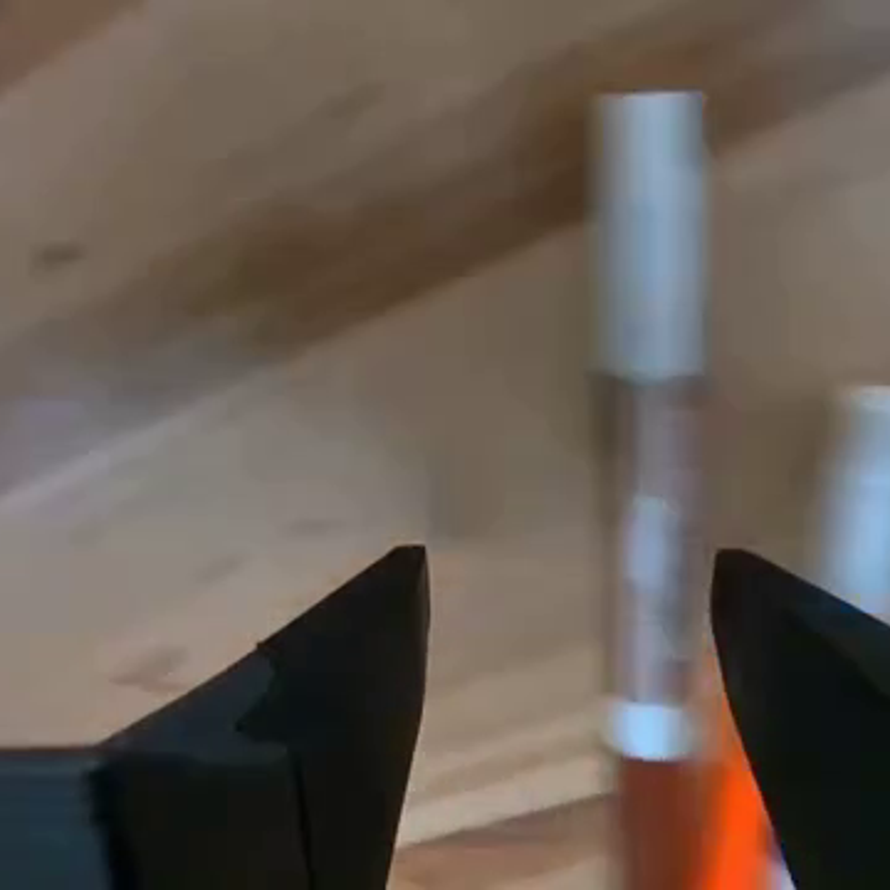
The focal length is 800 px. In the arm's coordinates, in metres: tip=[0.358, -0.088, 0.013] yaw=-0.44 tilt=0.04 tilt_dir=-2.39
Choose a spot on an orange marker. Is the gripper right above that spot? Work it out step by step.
Orange marker: at (653, 530)
Going straight down, the gripper lands at: (580, 560)
Gap right in the picture ≈ 0.010 m
Gap up in the picture ≈ 0.005 m
Picture right, in the arm's axes = (cos(yaw), sin(yaw)) = (cos(-0.44), sin(-0.44)) = (0.905, -0.426)
Picture up, in the arm's axes = (-sin(yaw), cos(yaw)) = (0.426, 0.905)
Move = gap right × picture right + gap up × picture up = 0.010 × (0.905, -0.426) + 0.005 × (0.426, 0.905) = (0.011, 0.000) m
Goal = tip + move = (0.358, -0.088) + (0.011, 0.000) = (0.369, -0.088) m
Distance to move = √(0.011² + 0.000²) = 0.011 m
Lined up (within 0.02 m)? 0.011 < 0.02, so yes
